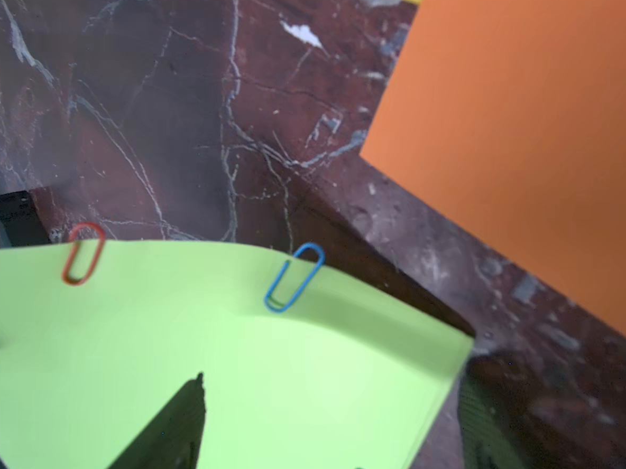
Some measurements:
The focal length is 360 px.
Question: To center the orange document at column 612, row 112 on the gripper's axis, what sideways and vertical motion is required, in millimeters? Positive means right and down.
Answer: 52, -71

Question: If I wanted my jaws lined up with the red clip at column 87, row 224, how far would I slide sideways, in millimeters? Use signs: + is right.
Answer: -158

Question: What about the blue clip at column 277, row 308, within 20 mm of the jaw tips? Write 1 for yes and 0 for no.
Answer: 0

